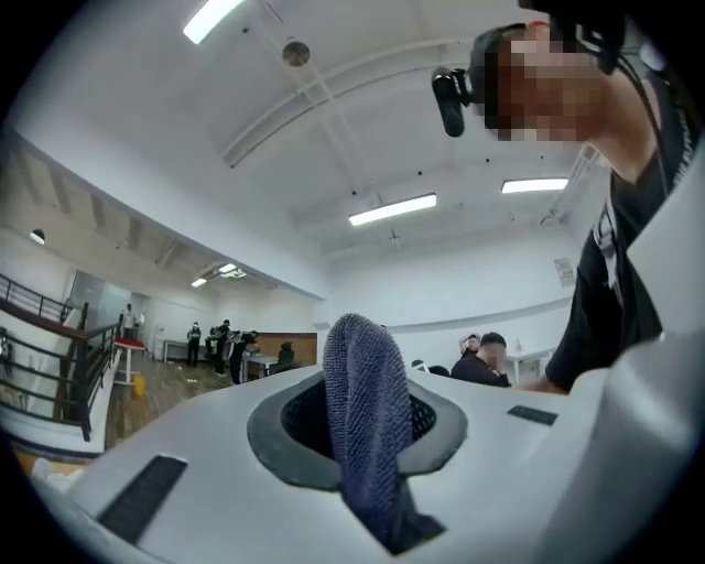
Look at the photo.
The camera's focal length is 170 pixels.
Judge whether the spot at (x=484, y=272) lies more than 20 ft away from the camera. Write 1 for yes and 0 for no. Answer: 0
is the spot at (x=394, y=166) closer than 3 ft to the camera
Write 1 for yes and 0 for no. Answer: 0
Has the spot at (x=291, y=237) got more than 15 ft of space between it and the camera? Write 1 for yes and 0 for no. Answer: 0
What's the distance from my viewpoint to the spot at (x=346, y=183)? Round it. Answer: 8 ft
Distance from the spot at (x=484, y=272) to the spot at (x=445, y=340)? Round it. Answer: 5 ft
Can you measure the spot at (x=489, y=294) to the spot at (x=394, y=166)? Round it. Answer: 9 ft
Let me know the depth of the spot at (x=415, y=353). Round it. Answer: 9 ft
